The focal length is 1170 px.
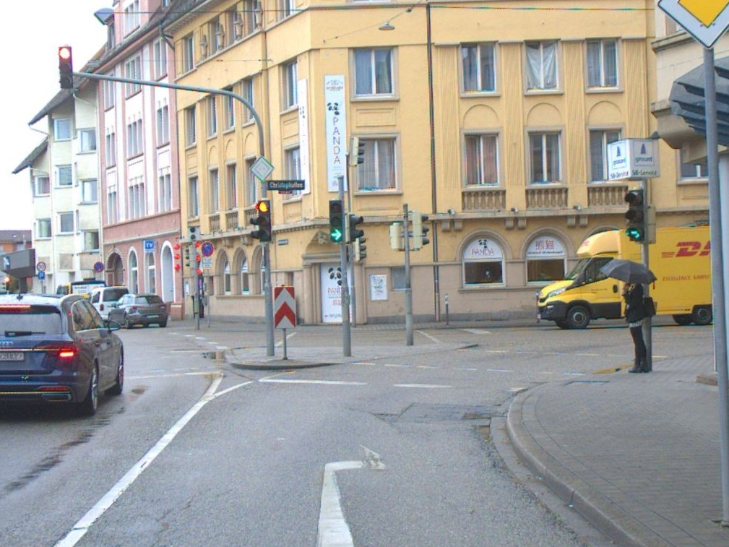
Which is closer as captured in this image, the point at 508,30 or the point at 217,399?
the point at 217,399

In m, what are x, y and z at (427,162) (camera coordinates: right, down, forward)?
(2.31, -3.89, 42.96)

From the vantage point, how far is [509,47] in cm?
4289

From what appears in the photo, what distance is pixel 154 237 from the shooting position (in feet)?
203

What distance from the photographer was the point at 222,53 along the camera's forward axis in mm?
50642

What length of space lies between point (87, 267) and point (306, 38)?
33.6 m

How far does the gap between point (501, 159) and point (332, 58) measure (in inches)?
281

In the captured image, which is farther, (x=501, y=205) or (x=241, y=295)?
(x=241, y=295)

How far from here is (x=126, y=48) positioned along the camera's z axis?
6348 centimetres

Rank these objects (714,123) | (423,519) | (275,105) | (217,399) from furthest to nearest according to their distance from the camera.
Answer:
(275,105) → (217,399) → (714,123) → (423,519)

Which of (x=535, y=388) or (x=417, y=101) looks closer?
(x=535, y=388)

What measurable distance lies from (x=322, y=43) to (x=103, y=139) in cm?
3109

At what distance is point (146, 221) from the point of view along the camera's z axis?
2487 inches

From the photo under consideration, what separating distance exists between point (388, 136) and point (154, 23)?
2219 centimetres

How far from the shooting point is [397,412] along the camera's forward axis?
1393 cm

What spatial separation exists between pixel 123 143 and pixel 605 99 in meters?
32.7

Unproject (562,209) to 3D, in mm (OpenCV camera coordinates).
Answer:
(7244, -2228, 42831)

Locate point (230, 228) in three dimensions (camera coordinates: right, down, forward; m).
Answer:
(-5.88, -1.87, 50.86)

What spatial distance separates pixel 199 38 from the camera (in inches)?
2129

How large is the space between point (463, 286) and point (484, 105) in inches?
252

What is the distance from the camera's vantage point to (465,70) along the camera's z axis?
4326cm

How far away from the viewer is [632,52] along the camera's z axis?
43.0 meters

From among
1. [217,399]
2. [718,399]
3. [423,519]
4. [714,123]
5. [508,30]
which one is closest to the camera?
[423,519]
